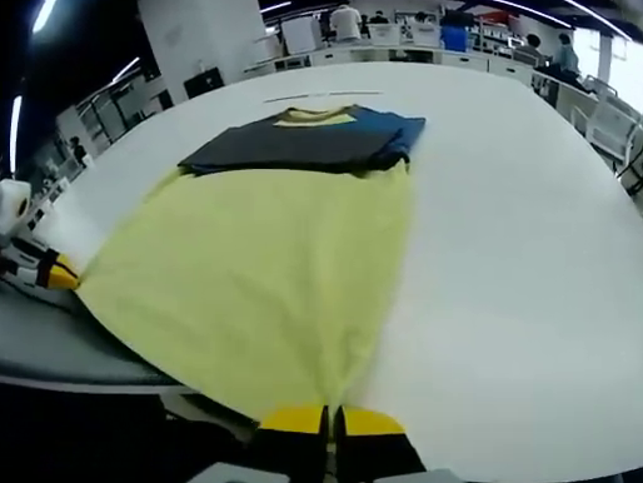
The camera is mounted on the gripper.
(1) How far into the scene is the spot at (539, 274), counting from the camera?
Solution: 135 mm
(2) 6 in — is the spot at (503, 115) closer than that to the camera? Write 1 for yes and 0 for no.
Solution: 0
